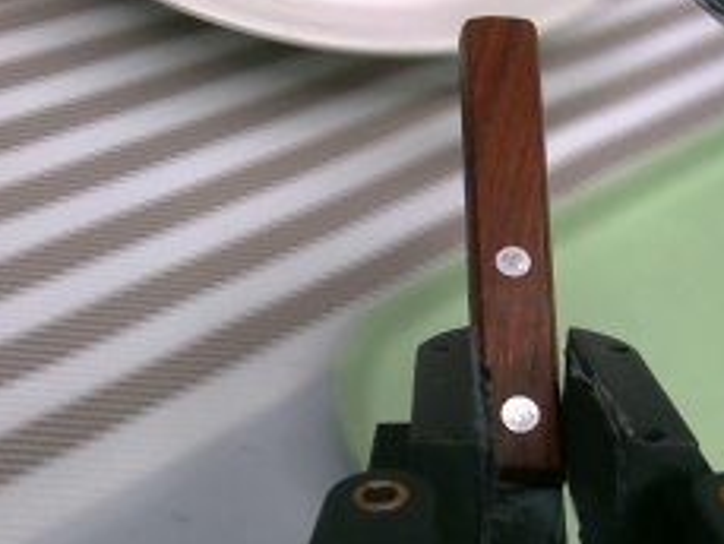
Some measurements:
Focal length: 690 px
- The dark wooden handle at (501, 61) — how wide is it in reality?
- 1.2 centimetres.
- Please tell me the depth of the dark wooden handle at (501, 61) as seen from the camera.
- 12.2 centimetres.
